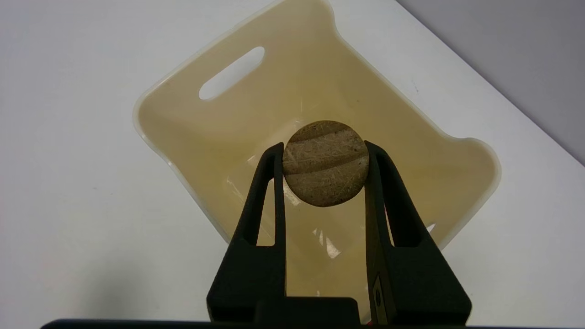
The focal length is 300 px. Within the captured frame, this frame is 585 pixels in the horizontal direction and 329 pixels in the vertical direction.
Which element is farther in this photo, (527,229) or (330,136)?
(527,229)

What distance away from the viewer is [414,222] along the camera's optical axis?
8.3 cm

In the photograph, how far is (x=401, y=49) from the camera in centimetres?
27.3

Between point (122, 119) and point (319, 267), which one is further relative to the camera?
point (122, 119)

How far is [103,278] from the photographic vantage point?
8.53 inches

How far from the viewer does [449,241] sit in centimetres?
22.2

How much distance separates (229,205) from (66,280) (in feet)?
0.43

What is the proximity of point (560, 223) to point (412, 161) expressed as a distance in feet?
0.40

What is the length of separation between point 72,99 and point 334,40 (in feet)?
0.78

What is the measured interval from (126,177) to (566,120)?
35.2cm

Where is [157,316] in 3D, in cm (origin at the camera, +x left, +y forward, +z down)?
(9.8, 21.0, 10.7)

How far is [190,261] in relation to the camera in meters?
0.22

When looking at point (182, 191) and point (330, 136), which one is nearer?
point (330, 136)

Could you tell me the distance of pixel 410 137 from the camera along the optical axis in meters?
0.25

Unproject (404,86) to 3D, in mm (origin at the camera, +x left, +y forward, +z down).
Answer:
(-97, 263, -71)

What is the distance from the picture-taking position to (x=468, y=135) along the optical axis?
0.25 m

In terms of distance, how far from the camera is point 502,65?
24.5cm
